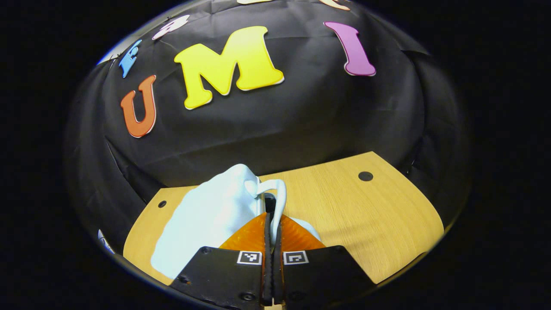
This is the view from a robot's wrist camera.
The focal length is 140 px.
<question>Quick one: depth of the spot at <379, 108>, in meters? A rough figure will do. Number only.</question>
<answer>0.37</answer>
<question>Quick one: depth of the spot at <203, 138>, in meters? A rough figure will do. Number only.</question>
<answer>0.42</answer>
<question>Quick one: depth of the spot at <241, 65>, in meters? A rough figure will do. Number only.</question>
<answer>0.31</answer>
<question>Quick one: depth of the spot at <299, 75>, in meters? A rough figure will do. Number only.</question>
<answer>0.33</answer>
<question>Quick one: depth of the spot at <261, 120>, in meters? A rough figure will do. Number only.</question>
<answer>0.40</answer>
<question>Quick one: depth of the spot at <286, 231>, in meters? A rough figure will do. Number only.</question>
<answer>0.10</answer>
